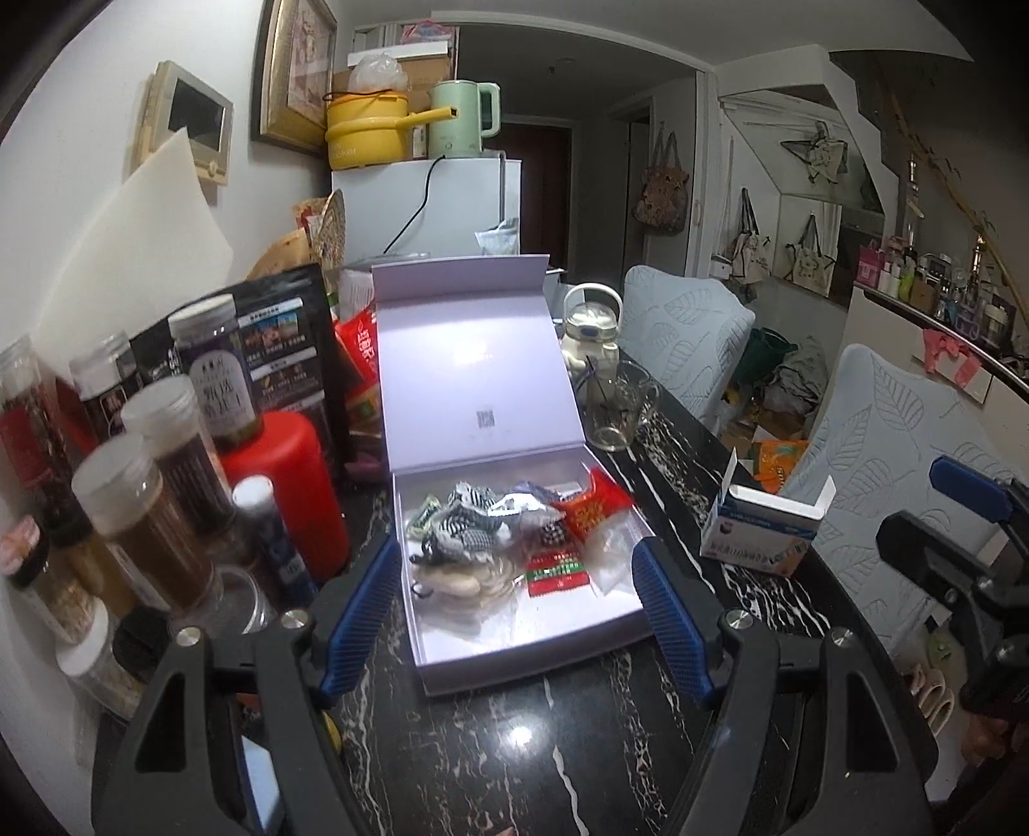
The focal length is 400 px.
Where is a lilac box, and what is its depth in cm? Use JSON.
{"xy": [476, 390], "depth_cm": 44.7}
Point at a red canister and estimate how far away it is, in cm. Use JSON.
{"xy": [283, 454], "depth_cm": 27.5}
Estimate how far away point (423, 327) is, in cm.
46.1
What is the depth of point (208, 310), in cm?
20.9
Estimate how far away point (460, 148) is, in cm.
83.6
